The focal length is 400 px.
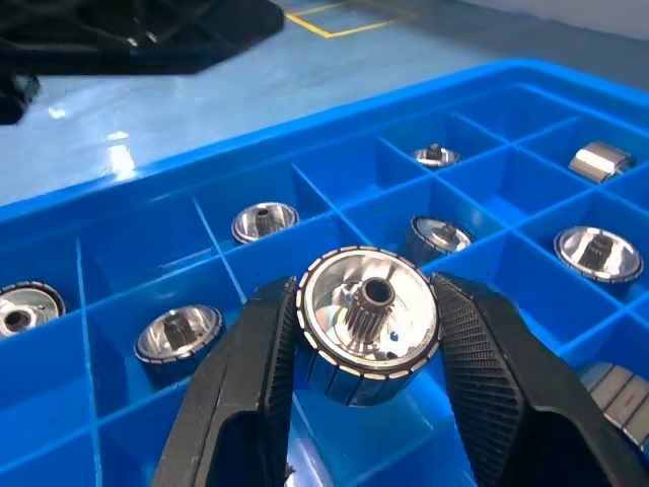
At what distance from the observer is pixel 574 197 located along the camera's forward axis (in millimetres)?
183

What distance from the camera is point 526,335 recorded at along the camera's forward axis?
72mm

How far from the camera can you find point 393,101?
21.9 centimetres

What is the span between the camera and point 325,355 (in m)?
0.082

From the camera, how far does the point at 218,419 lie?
0.059 metres

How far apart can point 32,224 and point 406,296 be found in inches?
6.05

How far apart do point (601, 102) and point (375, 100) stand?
0.397 ft

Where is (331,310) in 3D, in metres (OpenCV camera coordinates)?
(0.002, 0.015, 0.090)

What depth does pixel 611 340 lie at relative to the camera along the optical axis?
145 mm

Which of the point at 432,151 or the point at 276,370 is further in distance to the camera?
the point at 432,151

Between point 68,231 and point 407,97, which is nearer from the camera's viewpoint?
point 68,231

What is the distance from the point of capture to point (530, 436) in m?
0.061

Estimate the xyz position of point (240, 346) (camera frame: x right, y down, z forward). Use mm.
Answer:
(-14, 18, 72)

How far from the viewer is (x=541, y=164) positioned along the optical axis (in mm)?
203

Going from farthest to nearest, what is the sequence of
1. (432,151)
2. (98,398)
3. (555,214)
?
(432,151) > (555,214) > (98,398)

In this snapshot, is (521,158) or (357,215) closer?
(357,215)

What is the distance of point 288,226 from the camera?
0.190 meters

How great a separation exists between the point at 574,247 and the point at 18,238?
0.235 meters

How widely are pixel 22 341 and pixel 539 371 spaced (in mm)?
165

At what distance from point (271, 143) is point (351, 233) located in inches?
2.44

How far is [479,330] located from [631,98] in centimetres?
20.3

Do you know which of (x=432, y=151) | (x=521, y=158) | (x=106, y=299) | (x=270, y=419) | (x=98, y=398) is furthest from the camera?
(x=432, y=151)

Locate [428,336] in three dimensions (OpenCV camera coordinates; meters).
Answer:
(0.023, 0.020, 0.088)
